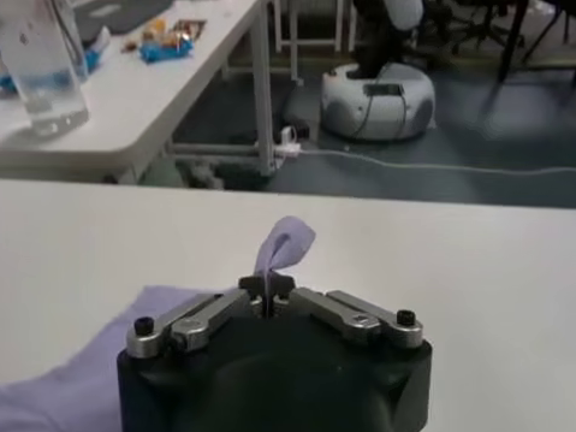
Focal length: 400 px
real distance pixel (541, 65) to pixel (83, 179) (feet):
11
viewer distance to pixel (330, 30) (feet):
12
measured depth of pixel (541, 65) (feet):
9
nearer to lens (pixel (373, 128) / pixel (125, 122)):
pixel (125, 122)
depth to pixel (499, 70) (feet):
9
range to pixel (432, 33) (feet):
11
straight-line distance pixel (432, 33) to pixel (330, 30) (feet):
3
